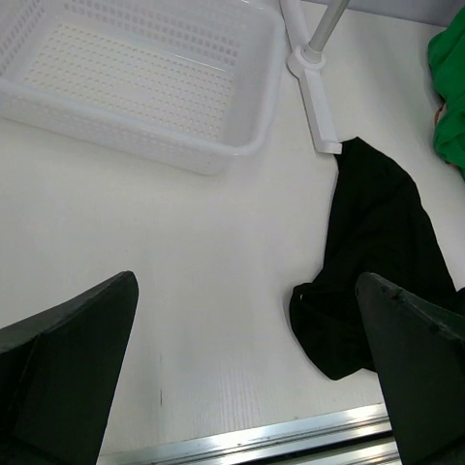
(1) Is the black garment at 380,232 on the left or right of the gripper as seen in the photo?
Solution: right
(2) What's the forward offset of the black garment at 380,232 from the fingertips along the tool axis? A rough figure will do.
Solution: about 24 centimeters
